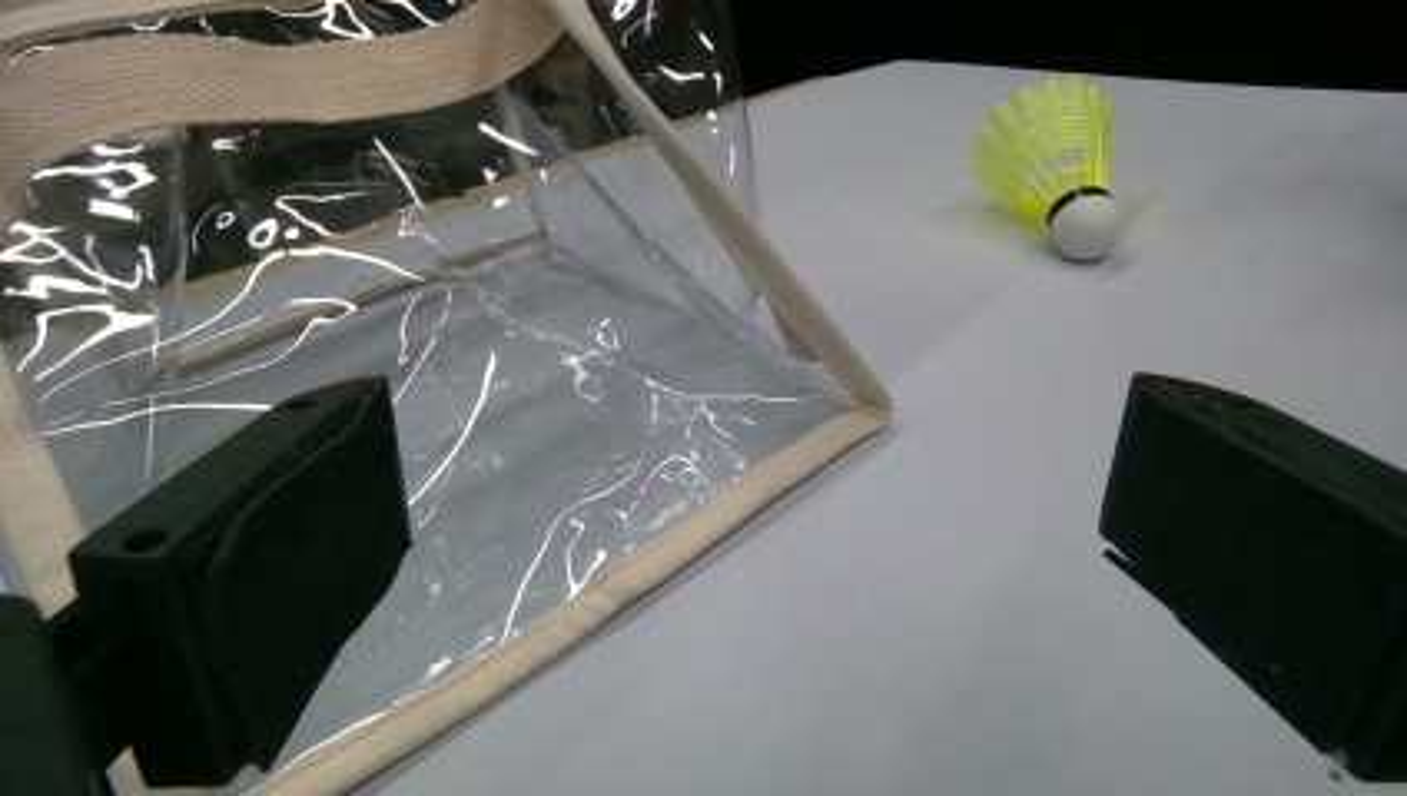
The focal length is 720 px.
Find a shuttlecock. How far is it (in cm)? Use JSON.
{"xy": [1043, 144], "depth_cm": 31.6}
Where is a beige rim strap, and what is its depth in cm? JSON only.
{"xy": [184, 77], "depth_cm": 17.3}
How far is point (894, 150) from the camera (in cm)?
45.2
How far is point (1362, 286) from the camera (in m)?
0.269
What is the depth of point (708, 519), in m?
0.193
